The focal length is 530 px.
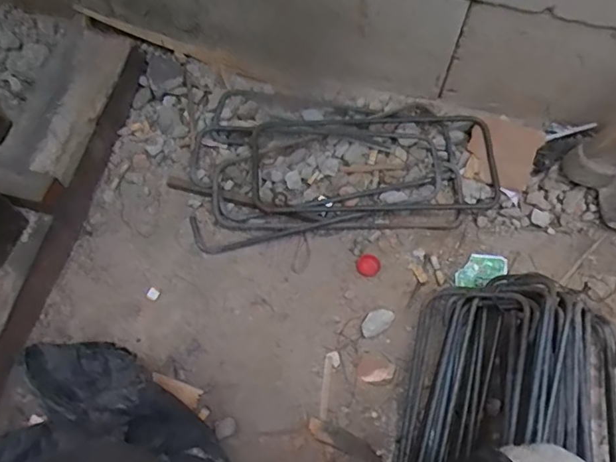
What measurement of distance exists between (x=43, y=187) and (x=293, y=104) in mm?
375

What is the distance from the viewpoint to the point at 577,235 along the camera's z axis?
2.389 feet

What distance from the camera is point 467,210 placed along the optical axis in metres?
0.752

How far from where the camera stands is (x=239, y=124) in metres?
0.808

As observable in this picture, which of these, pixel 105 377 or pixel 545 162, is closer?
pixel 105 377

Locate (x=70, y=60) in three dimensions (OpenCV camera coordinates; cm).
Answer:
(-34.6, -24.8, 79.1)

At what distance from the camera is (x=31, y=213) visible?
68.4 cm

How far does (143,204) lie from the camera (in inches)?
29.79

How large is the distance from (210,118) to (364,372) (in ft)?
1.423

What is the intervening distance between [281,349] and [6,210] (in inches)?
14.46

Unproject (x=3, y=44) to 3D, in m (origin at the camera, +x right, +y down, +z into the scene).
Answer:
(-0.478, -0.293, 0.861)

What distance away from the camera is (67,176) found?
0.713 m

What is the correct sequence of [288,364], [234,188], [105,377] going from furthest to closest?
[234,188] > [288,364] > [105,377]

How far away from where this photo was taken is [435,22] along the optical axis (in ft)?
2.330

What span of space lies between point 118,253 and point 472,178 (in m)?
0.511

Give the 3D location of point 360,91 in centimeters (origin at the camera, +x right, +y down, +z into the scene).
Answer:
(8.3, -22.2, 83.5)

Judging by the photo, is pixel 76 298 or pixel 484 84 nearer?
pixel 76 298

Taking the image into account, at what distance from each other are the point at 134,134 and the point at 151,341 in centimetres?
30.8

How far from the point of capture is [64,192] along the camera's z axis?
27.74 inches

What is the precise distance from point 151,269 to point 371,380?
1.074ft

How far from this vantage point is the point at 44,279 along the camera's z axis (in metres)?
0.682

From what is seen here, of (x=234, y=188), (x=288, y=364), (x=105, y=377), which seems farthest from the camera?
(x=234, y=188)

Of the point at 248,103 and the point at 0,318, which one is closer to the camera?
the point at 0,318
